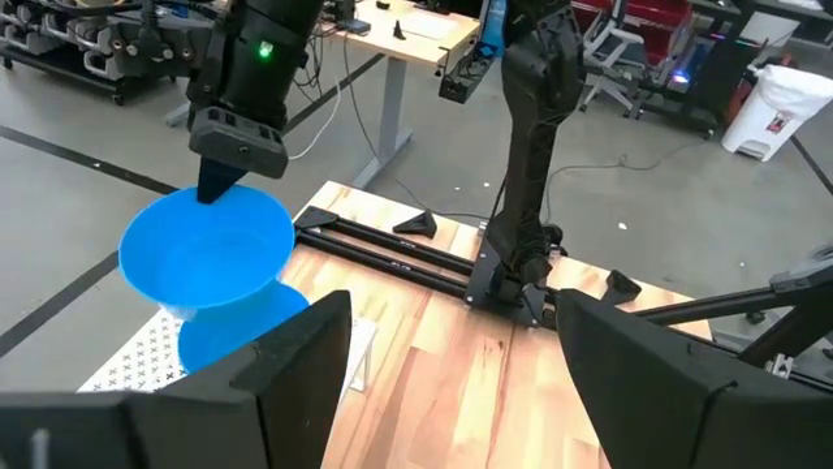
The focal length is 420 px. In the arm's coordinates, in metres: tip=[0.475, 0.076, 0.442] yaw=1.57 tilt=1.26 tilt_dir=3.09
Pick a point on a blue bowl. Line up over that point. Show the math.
Blue bowl: at (203, 253)
Going straight down, the gripper lands: below the picture
Error right in the picture ≈ -0.167 m
Error up in the picture ≈ 0.193 m
Picture right, in the arm's axes = (cos(yaw), sin(yaw)) = (cos(1.57), sin(1.57)) = (0.001, 1.000)
Picture up, in the arm's axes = (-sin(yaw), cos(yaw)) = (-1.000, 0.001)
Move = error right · picture right + error up · picture up = -0.167 · (0.001, 1.000) + 0.193 · (-1.000, 0.001) = (-0.193, -0.167) m
Goal = tip + move = (0.475, 0.076) + (-0.193, -0.167) = (0.282, -0.091) m
Distance to move = √((-0.193)² + (-0.167)²) = 0.255 m
Lined up before the move (within 0.02 m)? 0.255 ≥ 0.02, so no
